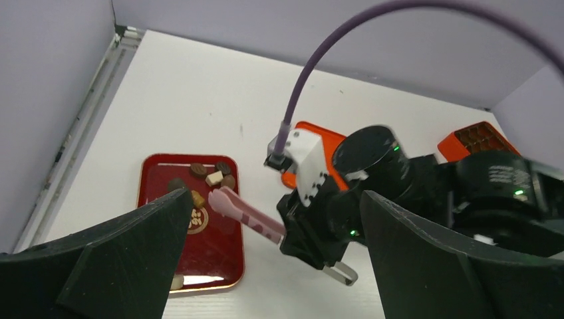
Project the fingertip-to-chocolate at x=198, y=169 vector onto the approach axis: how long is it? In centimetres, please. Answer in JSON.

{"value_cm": 24.0}

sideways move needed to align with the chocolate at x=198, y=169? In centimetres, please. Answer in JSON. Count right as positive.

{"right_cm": -15.9}

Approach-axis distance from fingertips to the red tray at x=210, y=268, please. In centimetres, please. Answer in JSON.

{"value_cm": 7.3}

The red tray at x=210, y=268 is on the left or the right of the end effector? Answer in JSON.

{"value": "left"}

